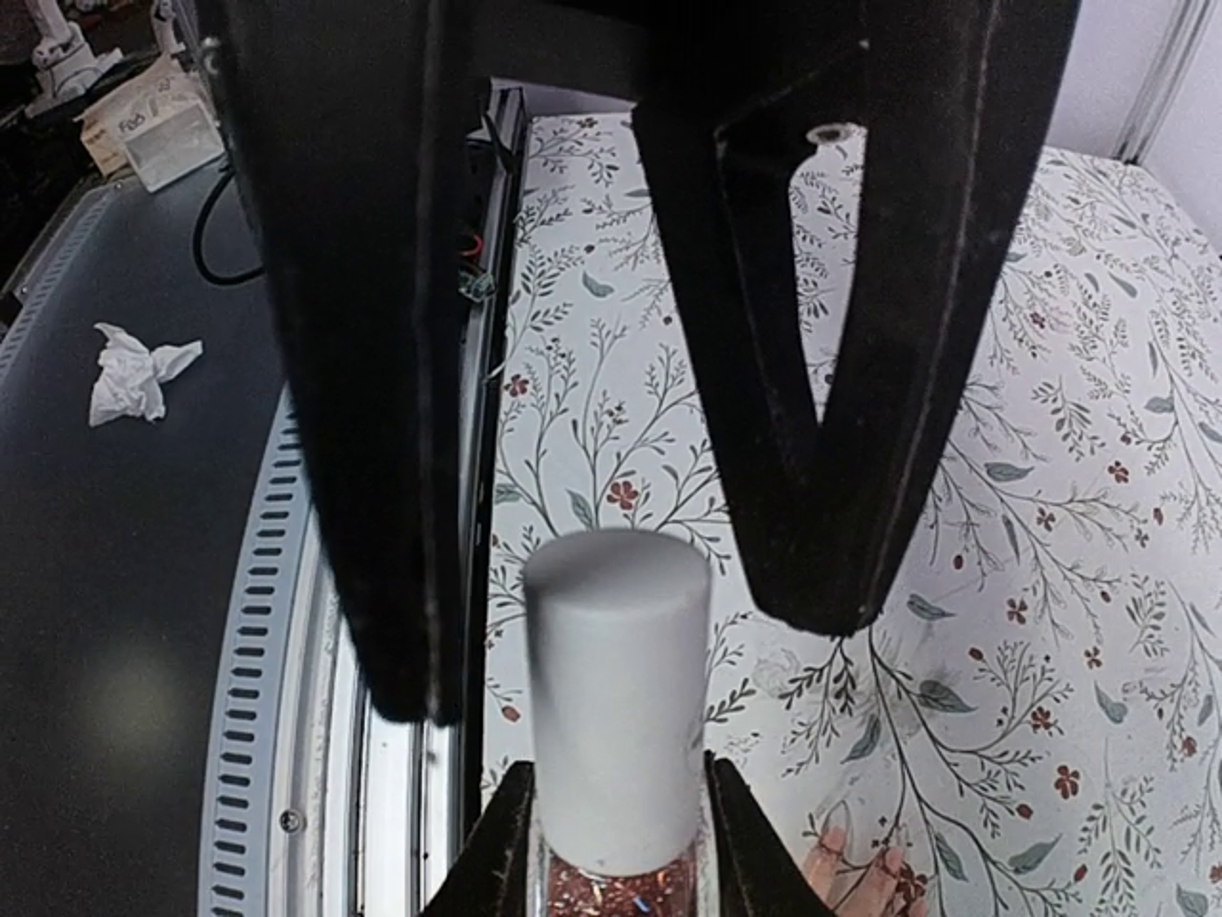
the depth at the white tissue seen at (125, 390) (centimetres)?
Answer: 34.8 cm
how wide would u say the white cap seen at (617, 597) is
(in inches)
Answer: 0.9 in
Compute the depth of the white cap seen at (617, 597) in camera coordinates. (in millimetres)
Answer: 75 mm
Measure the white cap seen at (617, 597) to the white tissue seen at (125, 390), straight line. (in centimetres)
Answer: 42.9 cm
